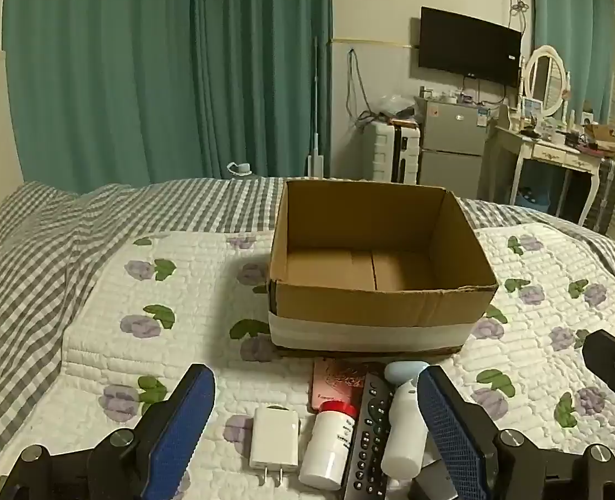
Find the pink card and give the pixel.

(338, 378)

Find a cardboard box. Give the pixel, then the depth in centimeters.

(377, 301), 28.2 cm

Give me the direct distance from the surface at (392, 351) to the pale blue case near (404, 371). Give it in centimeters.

about 2.9 cm

